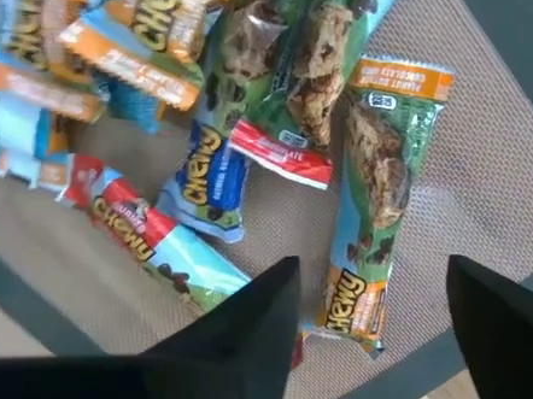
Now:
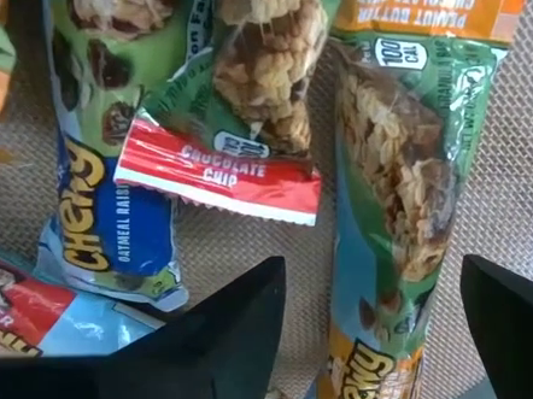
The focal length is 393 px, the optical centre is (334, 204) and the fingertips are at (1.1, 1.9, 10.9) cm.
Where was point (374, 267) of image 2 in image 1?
[358, 221]
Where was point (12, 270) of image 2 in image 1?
[148, 201]
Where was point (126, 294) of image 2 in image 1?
[207, 226]
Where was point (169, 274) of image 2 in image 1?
[236, 215]
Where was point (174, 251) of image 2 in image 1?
[241, 202]
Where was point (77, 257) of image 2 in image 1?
[191, 194]
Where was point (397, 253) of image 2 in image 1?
[371, 211]
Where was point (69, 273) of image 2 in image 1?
[179, 207]
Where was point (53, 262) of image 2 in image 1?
[169, 201]
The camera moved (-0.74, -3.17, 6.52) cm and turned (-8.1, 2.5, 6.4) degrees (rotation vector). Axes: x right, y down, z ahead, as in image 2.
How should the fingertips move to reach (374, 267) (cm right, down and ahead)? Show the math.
In image 1: (358, 221)
Lens distortion: small
With the camera's turn undone = (358, 221) rotated by (8.1, -2.5, -6.4) degrees = (340, 164)
Disparity in y = 164 - 267 = -103 px
Pixels from centre = 164 - 204 = -40 px
Depth = (focal length × move down - pixels from centre × move ahead) / disparity = (393 × (-3.17) - (-40) × 6.52) / (-103) = (-1245.81 - (-260.8)) / (-103) = -985.01 / (-103) = 9.6 cm
Right of the camera = (x - centre x) × depth / focal length = (374 - 334) × 9.6 / 393 = 1.0 cm
Down from the camera = (y - centre y) × depth / focal length = (267 - 204) × 9.6 / 393 = 1.5 cm
From the fingertips = (right, down, depth) - fingertips = (1.0, 1.5, 9.6) - (1.1, 1.9, 10.9) = (-0.1, -0.4, -1.3) cm
Between the fingers? yes
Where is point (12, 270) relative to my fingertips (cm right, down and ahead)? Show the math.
In image 1: (148, 201)
Lens distortion: small
With the camera's turn undone = (148, 201) rotated by (8.1, -2.5, -6.4) degrees = (123, 167)
Disparity in x = 123 - 12 = 111 px
Pixels from centre = 123 - 334 = -211 px
Depth = (focal length × move right - pixels from centre × move ahead) / disparity = (393 × (-0.74) - (-211) × 6.52) / 111 = (-290.82 - (-1375.72)) / 111 = 1084.9 / 111 = 9.8 cm
Right of the camera ≈ -8.2 cm
Down from the camera ≈ 1.7 cm
From the fingertips = (right, down, depth) - fingertips = (-8.2, 1.7, 9.8) - (1.1, 1.9, 10.9) = (-9.3, -0.2, -1.1) cm
Between the fingers? no
